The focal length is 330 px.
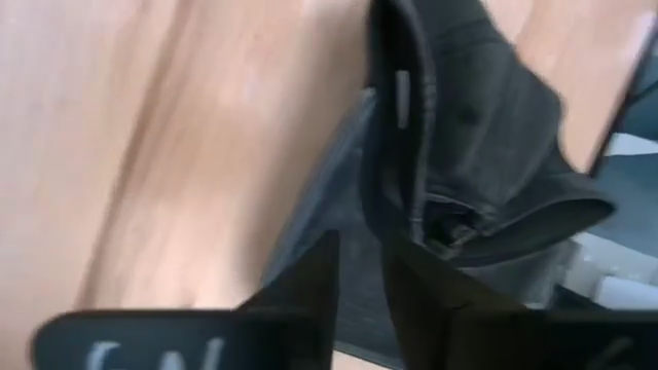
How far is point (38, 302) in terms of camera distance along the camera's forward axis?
0.143 m

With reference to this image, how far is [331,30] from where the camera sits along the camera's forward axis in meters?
0.172

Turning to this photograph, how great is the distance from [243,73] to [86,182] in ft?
0.271

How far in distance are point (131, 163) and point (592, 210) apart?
27.8cm

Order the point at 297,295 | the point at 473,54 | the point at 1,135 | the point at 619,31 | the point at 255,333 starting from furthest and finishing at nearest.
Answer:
the point at 619,31
the point at 473,54
the point at 1,135
the point at 297,295
the point at 255,333

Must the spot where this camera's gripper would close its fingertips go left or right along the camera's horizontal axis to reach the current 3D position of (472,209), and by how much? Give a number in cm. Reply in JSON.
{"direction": "right", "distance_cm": 7.0}

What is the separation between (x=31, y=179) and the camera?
0.131m

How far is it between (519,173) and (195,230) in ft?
0.609

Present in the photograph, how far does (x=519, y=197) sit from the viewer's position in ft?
0.666

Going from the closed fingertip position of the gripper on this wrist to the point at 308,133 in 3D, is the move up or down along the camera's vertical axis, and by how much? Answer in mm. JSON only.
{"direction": "up", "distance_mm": 49}

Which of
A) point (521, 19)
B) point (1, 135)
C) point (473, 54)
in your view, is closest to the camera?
point (1, 135)

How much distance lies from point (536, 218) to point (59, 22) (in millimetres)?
261

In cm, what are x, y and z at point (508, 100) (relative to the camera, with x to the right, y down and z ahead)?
(10.1, -5.0, 18.9)

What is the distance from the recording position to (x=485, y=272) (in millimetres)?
214

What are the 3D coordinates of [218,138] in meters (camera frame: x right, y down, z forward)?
(-0.055, -0.024, 0.160)

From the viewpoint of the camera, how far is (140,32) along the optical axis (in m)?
0.135

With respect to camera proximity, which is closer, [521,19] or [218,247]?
[218,247]

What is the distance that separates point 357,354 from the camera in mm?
226

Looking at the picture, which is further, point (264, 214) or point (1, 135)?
point (264, 214)

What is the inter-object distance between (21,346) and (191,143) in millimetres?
115

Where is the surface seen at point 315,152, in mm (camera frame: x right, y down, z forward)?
(-9, -20, 186)

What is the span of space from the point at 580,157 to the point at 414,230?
0.245m

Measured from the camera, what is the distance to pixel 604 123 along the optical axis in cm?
31.7

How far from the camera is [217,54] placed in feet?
0.493

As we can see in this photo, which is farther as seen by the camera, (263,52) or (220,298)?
(220,298)

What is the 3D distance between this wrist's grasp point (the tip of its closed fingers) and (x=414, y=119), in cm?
7.7

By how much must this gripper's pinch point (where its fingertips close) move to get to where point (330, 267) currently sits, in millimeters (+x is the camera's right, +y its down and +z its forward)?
(-10, -1, -32)
